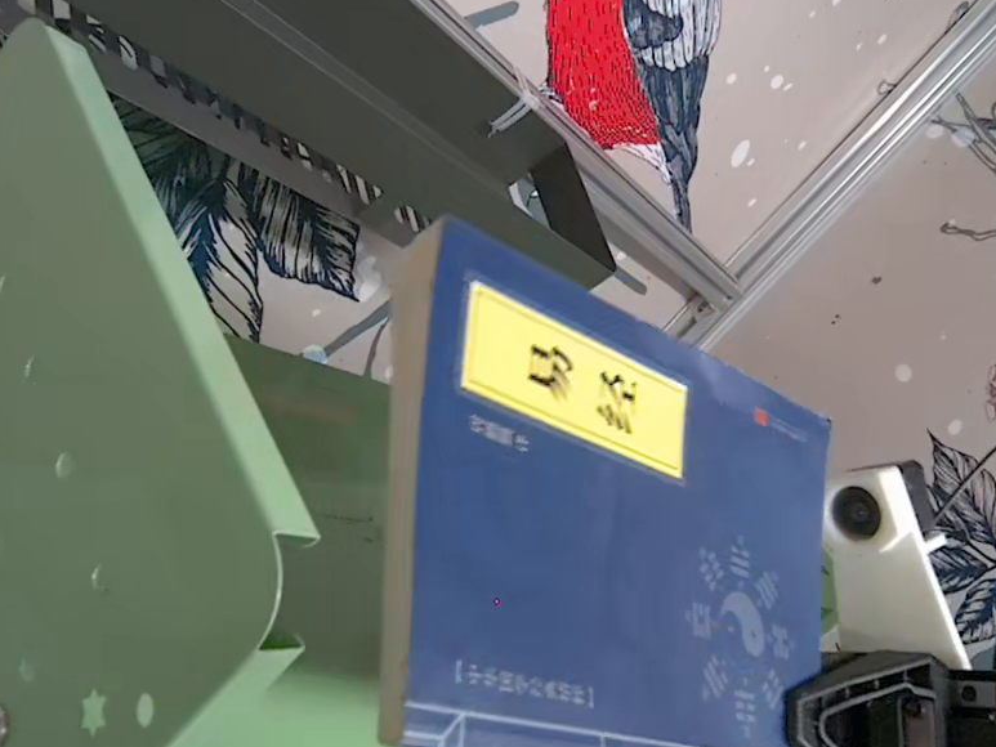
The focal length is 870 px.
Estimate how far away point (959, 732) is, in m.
0.328
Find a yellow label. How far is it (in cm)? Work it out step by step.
Location: (532, 365)
Endpoints: (555, 428), (595, 340)
Size in pixels = √((595 - 555)² + (428 - 340)²) = 97 px
Physical size ≈ 2.8 cm
Distance from the camera = focal length · physical size / size in pixels = 870 · 2.8 / 97 = 25.1 cm
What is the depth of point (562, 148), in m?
0.637
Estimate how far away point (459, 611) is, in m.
0.216
